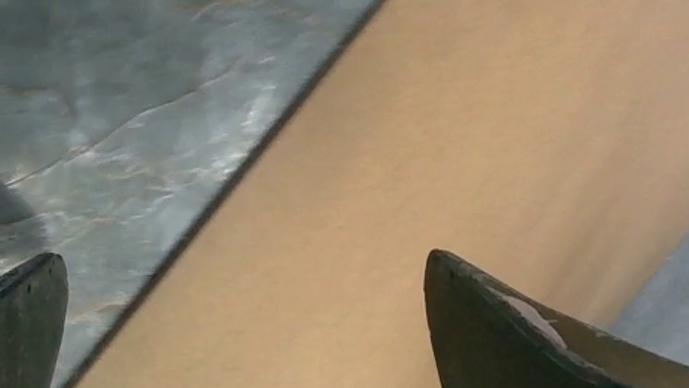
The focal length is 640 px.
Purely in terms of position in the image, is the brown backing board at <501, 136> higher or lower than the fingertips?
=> higher
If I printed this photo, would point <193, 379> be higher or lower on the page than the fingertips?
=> lower
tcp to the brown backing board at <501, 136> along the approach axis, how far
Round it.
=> 0.08 m
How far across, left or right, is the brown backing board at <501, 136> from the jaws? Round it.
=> right: 0.09 m
